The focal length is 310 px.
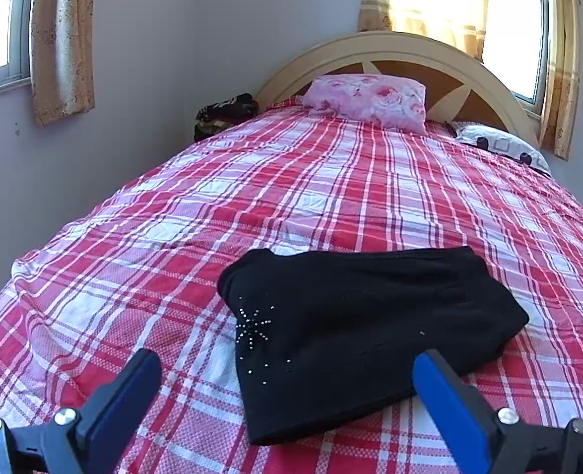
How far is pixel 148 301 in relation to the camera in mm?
265

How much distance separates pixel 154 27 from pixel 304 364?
5.995ft

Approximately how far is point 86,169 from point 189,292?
1.233m

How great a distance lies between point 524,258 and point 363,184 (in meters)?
0.334

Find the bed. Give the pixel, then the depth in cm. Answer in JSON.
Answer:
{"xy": [344, 203], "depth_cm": 49.0}

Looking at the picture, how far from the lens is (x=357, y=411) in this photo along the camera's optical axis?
17.3 centimetres

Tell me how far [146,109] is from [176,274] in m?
1.505

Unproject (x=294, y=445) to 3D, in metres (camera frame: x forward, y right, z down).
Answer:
(0.171, 0.003, 0.141)

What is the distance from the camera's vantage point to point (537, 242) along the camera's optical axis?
46.7 centimetres

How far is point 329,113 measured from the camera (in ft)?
4.118

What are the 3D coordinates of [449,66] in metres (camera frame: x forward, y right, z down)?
(1.406, 0.920, -1.021)

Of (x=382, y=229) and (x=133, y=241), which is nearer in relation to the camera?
(x=133, y=241)

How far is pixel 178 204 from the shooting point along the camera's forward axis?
445mm

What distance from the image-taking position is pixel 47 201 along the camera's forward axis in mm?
942

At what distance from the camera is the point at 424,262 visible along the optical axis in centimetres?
30.2

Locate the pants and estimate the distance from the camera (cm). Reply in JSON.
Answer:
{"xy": [364, 338], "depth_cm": 22.1}

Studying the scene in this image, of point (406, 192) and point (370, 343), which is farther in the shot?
point (406, 192)

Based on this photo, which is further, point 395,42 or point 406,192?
point 395,42

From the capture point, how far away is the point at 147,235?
1.211ft
